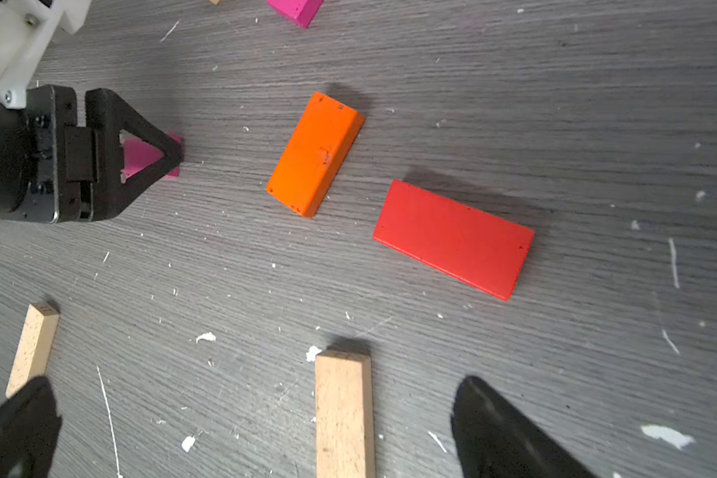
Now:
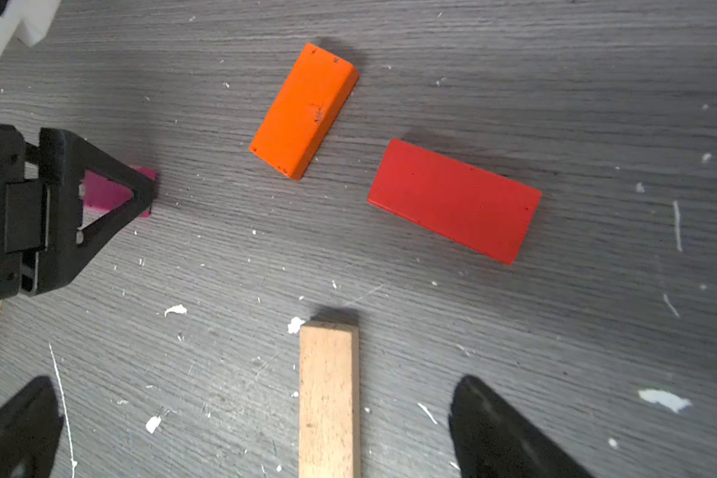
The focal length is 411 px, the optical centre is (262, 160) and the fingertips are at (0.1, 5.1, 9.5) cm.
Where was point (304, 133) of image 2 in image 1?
[315, 174]
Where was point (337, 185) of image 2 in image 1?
[347, 222]
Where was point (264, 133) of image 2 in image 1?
[279, 174]
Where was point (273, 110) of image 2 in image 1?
[287, 153]
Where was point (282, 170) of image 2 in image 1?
[295, 208]
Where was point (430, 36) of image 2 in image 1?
[429, 81]
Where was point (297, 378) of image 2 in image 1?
[315, 404]
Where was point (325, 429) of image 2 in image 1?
[339, 454]
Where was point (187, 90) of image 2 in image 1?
[212, 133]
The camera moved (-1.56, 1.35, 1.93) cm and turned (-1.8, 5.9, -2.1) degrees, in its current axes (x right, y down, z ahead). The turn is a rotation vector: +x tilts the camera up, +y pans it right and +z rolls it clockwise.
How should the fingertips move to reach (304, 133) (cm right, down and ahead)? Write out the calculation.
Same point in image 1: (315, 174)
Lens distortion: small
Without the rotation = (315, 174) rotated by (1.8, -5.9, 2.1) degrees = (272, 162)
Disparity in x = 272 − 304 = -32 px
Pixels from centre = 272 − 262 = 10 px
Depth = (focal length × move right − pixels from centre × move ahead) / disparity = (411 × (-1.56) − 10 × 1.93) / (-32) = (-641.16 − 19.3) / (-32) = -660.46 / (-32) = 20.6 cm
Right of the camera = (x − centre x) × depth / focal length = (304 − 262) × 20.6 / 411 = 2.1 cm
Down from the camera = (y − centre y) × depth / focal length = (133 − 160) × 20.6 / 411 = -1.4 cm
Offset = (right, down, depth) − fingertips = (2.1, -1.4, 20.6) − (0.1, 5.1, 9.5) = (2.0, -6.5, 11.1) cm
Would closing now pinch that exact spot? no
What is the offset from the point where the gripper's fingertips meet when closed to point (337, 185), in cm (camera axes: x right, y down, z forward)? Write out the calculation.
Same point in image 1: (347, 222)
Lens distortion: small
Without the rotation = (347, 222) rotated by (1.8, -5.9, 2.1) degrees = (301, 210)
Disparity in x = 301 − 337 = -36 px
Pixels from centre = 301 − 262 = 39 px
Depth = (focal length × move right − pixels from centre × move ahead) / disparity = (411 × (-1.56) − 39 × 1.93) / (-36) = (-641.16 − 75.27) / (-36) = -716.43 / (-36) = 19.9 cm
Right of the camera = (x − centre x) × depth / focal length = (337 − 262) × 19.9 / 411 = 3.6 cm
Down from the camera = (y − centre y) × depth / focal length = (185 − 160) × 19.9 / 411 = 1.2 cm
Offset = (right, down, depth) − fingertips = (3.6, 1.2, 19.9) − (0.1, 5.1, 9.5) = (3.5, -3.9, 10.4) cm
Would closing now pinch that exact spot? no
